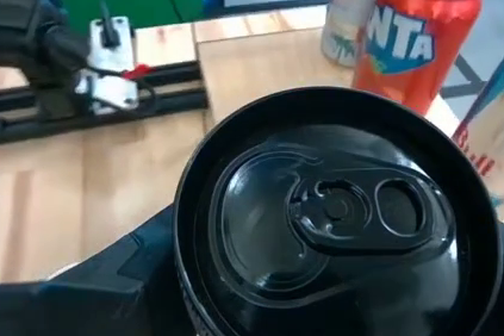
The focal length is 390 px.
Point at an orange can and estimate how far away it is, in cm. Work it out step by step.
Position in the image: (425, 11)
Edges: (374, 8), (462, 43)
Span in pixels = √((462 − 374)² + (43 − 8)²) = 95 px
True span ≈ 6.0 cm
Distance = focal length × true span / span in pixels = 390 × 6.0 / 95 = 24.6 cm
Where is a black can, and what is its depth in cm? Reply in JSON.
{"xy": [338, 249], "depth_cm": 6.3}
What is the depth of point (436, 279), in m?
0.065
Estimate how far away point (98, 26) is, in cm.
55.8
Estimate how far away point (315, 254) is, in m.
0.065
